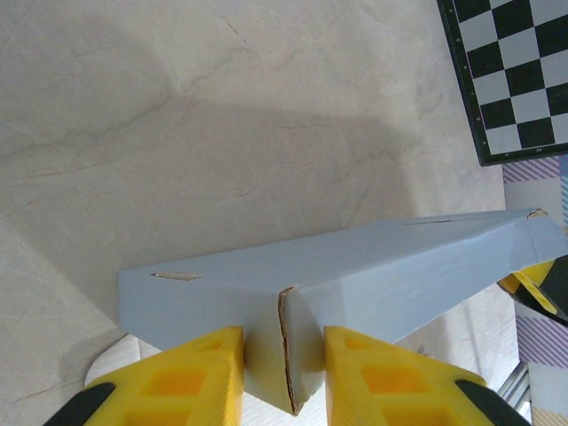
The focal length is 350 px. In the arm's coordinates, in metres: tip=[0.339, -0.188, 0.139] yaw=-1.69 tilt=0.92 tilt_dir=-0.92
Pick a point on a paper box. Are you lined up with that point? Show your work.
Paper box: pixel (379, 279)
Where the gripper would land if lowered vertically: (281, 346)
Gap right in the picture ≈ 0.034 m
Gap up in the picture ≈ 0.016 m
Picture right, in the arm's axes = (cos(yaw), sin(yaw)) = (cos(-1.69), sin(-1.69)) = (-0.119, -0.993)
Picture up, in the arm's axes = (-sin(yaw), cos(yaw)) = (0.993, -0.119)
Move = gap right * picture right + gap up * picture up = 0.034 * (-0.119, -0.993) + 0.016 * (0.993, -0.119) = (0.012, -0.036) m
New position = tip + move = (0.339, -0.188) + (0.012, -0.036) = (0.351, -0.224) m
Distance to move = sqrt(0.012^2 + (-0.036)^2) = 0.038 m
Lined up (within 0.02 m)? 0.038 >= 0.02, so no
